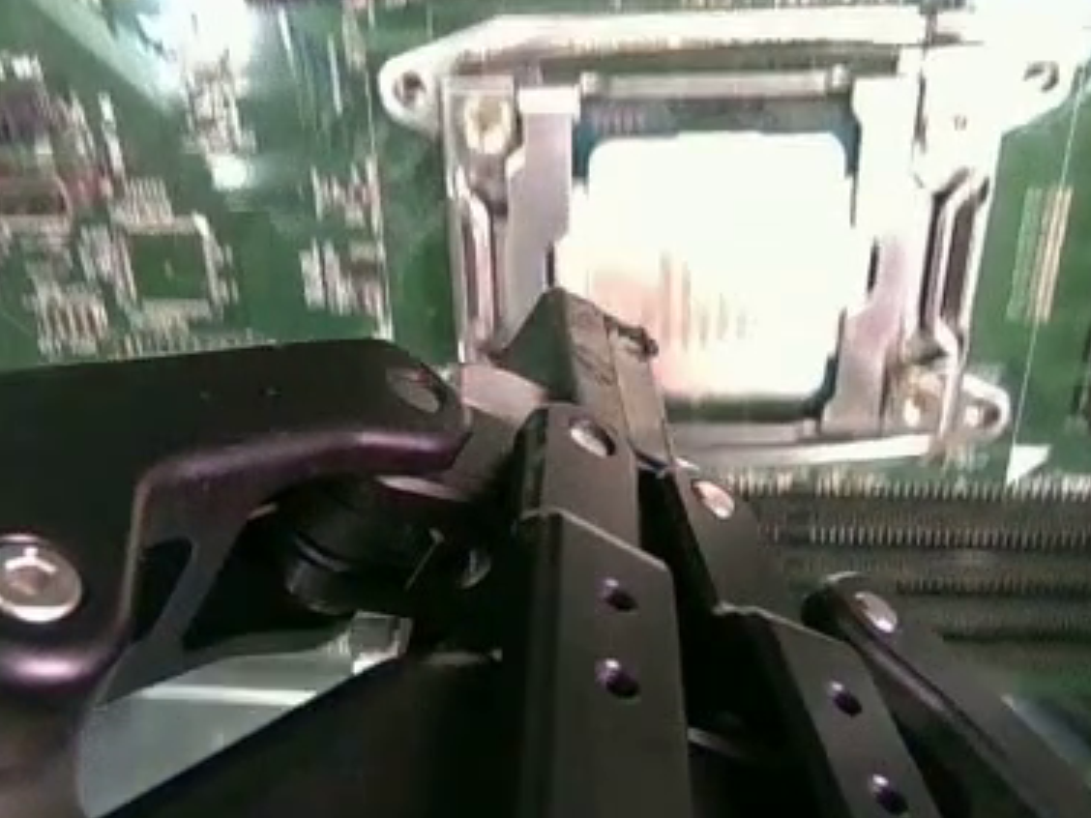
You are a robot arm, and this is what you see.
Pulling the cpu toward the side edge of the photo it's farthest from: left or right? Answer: left
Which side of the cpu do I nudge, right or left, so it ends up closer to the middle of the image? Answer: right
